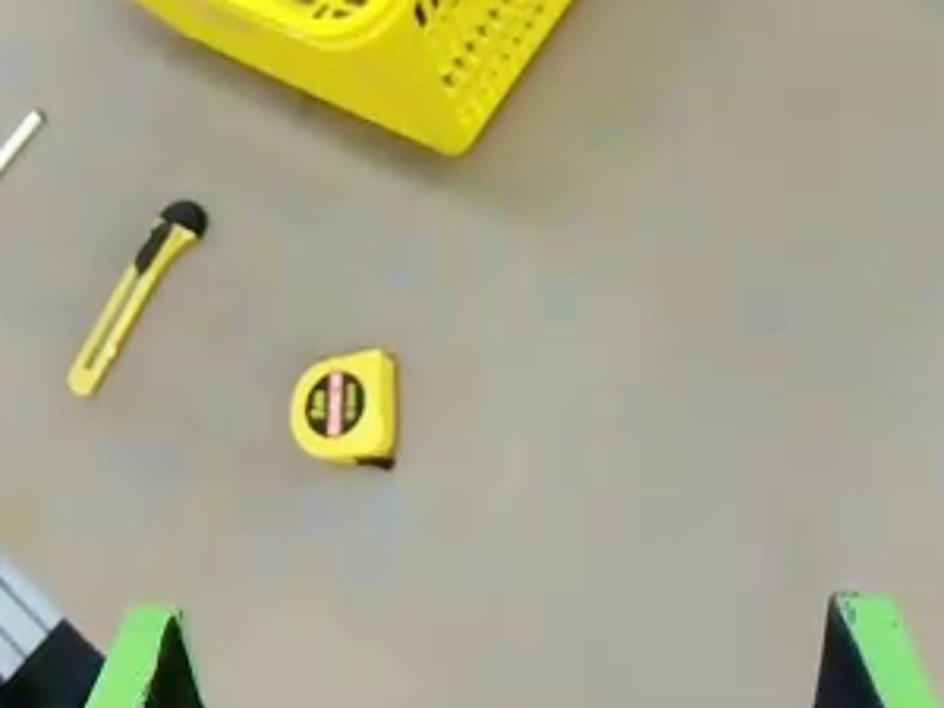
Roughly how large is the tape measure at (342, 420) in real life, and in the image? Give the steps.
Real size ≈ 5.9 cm
Edges: (342, 357), (342, 460)
Size in the image = 460 − 357 = 103 px
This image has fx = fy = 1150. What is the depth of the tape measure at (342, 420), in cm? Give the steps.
Distance = focal length × real size ÷ size in the image = 1150 × 5.9 ÷ 103 = 65.9 cm
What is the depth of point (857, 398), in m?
0.57
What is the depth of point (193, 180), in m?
0.75
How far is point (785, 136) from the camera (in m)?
0.64
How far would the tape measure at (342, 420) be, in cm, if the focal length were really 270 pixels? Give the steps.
Distance = focal length × real size ÷ size in the image = 270 × 5.9 ÷ 103 = 15.5 cm
